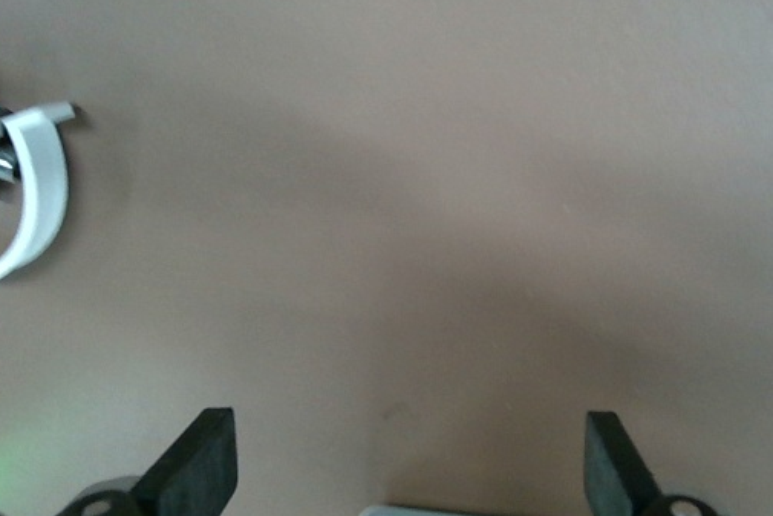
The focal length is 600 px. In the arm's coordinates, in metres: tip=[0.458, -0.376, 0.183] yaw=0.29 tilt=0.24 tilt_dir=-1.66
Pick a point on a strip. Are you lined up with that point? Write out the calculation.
Strip: pixel (37, 205)
Going straight down, the gripper lands at: (458, 227)
Gap right in the picture ≈ -0.243 m
Gap up in the picture ≈ 0.018 m
Picture right, in the arm's axes = (cos(yaw), sin(yaw)) = (cos(0.29), sin(0.29)) = (0.958, 0.286)
Picture up, in the arm's axes = (-sin(yaw), cos(yaw)) = (-0.286, 0.958)
Move = gap right * picture right + gap up * picture up = -0.243 * (0.958, 0.286) + 0.018 * (-0.286, 0.958) = (-0.238, -0.052) m
New position = tip + move = (0.458, -0.376) + (-0.238, -0.052) = (0.220, -0.428) m
Length of the move = sqrt((-0.238)^2 + (-0.052)^2) = 0.244 m
Lined up (within 0.02 m)? 0.244 >= 0.02, so no
